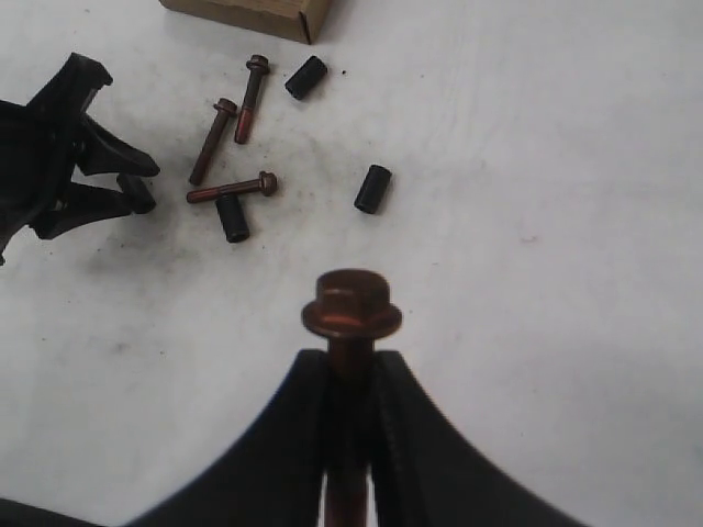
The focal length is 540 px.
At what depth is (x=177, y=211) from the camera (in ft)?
1.422

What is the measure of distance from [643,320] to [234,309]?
0.285m

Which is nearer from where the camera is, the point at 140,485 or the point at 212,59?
the point at 140,485

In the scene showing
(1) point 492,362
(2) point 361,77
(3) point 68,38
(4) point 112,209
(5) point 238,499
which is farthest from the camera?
(3) point 68,38

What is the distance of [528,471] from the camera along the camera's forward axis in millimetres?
345

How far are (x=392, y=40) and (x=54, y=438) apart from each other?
404mm

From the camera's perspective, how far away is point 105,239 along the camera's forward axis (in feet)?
1.434

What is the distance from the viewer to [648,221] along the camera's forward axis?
37.2cm

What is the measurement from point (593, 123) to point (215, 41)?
31.7 centimetres

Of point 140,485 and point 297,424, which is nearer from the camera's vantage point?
point 297,424

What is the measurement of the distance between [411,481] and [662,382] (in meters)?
0.338

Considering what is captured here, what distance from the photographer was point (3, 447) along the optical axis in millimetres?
407

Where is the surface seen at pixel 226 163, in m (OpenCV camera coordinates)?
(-0.104, -0.063, 0.438)

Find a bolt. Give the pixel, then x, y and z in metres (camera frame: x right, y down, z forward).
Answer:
[353, 307], at (0.000, 0.013, 0.101)

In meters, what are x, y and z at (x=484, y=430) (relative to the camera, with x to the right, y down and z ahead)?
(0.085, 0.125, 0.355)

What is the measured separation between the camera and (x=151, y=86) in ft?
1.535

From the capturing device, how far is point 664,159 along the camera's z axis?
1.252 feet

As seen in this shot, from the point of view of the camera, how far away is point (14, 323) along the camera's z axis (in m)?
0.432
